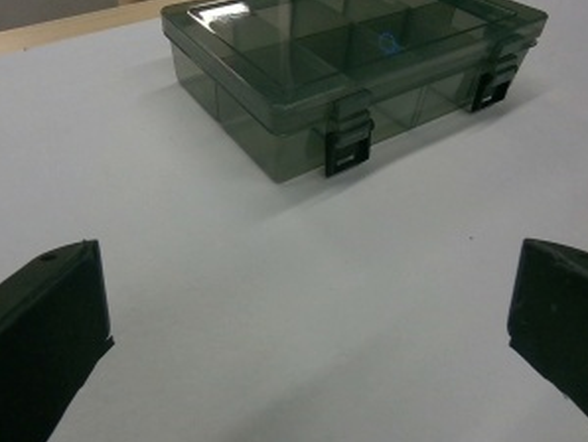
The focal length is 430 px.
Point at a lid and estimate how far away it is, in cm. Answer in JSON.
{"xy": [298, 46], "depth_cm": 23.5}
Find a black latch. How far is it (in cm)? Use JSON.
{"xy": [352, 123], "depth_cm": 20.6}
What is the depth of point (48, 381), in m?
0.07
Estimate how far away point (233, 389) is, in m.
0.15
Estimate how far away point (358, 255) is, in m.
0.19
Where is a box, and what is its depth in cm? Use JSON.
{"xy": [322, 68], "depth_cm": 22.0}
